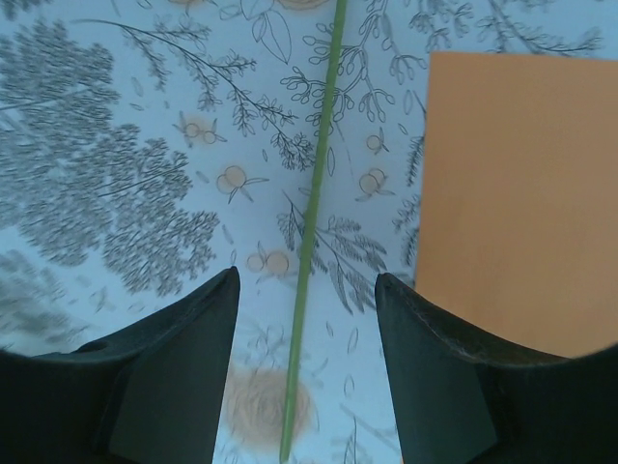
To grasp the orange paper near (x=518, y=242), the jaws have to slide right.
